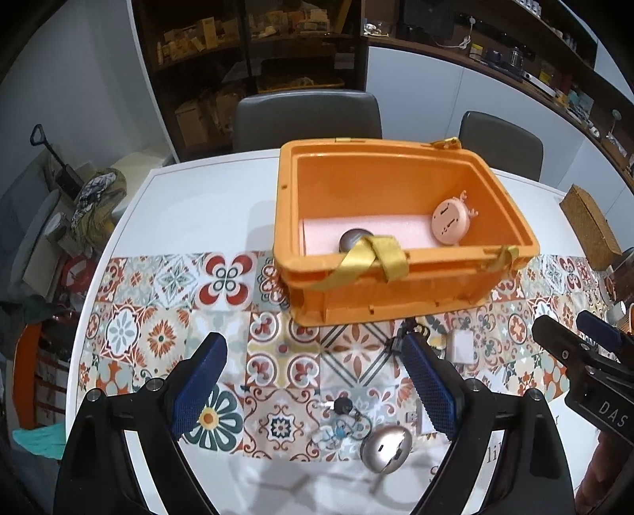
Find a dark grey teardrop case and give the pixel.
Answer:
(354,239)

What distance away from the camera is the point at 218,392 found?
0.26 metres

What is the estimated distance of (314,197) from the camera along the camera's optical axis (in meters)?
0.35

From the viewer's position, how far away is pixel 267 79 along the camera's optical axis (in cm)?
87.8

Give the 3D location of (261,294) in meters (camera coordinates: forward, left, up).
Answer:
(0.334, 0.073, -0.034)

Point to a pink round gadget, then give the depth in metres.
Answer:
(452, 222), 0.320 metres

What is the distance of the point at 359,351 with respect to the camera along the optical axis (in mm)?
289

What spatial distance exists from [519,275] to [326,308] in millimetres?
374

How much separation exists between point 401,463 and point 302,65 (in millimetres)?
1439

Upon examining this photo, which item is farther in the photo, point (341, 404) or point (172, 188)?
point (172, 188)

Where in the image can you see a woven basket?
[591,226]

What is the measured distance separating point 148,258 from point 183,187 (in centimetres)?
19.3

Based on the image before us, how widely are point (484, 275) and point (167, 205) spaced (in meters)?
0.58

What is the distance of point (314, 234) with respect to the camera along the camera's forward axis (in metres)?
0.37

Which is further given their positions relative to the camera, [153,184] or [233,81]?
[233,81]

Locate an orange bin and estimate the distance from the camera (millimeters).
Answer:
(396,293), 268 millimeters

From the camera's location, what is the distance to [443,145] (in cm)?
28.0

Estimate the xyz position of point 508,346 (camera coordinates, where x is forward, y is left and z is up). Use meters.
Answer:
(0.274, -0.299, -0.119)

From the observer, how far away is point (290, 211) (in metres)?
0.22

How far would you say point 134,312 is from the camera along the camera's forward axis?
0.32m

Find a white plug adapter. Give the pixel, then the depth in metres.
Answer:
(460, 346), 0.262 metres

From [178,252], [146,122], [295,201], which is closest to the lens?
[295,201]
